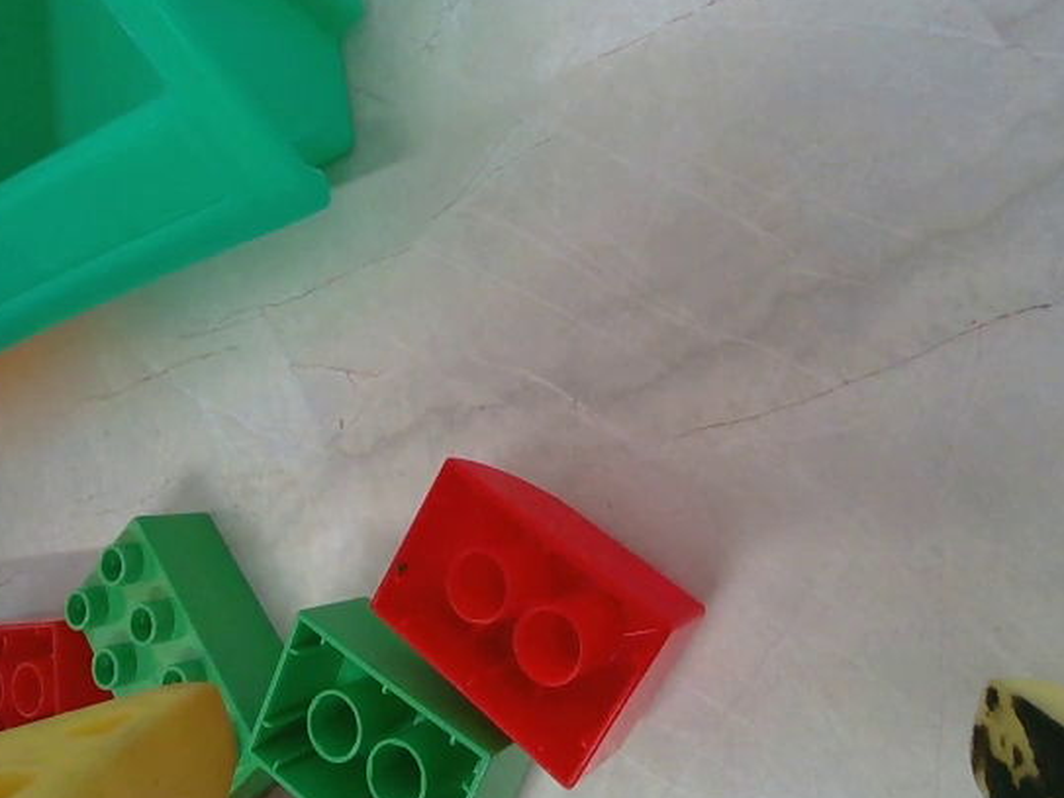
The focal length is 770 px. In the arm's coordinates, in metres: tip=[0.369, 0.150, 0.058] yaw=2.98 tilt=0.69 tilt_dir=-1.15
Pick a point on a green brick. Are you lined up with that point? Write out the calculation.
Green brick: pixel (365, 732)
Where the gripper would land, going straight down: (704, 658)
Error right in the picture ≈ -0.058 m
Error up in the picture ≈ -0.013 m
Picture right, in the arm's axes = (cos(yaw), sin(yaw)) = (cos(2.98), sin(2.98)) = (-0.987, 0.161)
Picture up, in the arm's axes = (-sin(yaw), cos(yaw)) = (-0.161, -0.987)
Move = error right * picture right + error up * picture up = -0.058 * (-0.987, 0.161) + (-0.013) * (-0.161, -0.987) = (0.059, 0.003) m
New position = tip + move = (0.369, 0.150) + (0.059, 0.003) = (0.428, 0.153) m
Distance to move = sqrt(0.059^2 + 0.003^2) = 0.059 m
Lined up (within 0.02 m)? 0.059 >= 0.02, so no
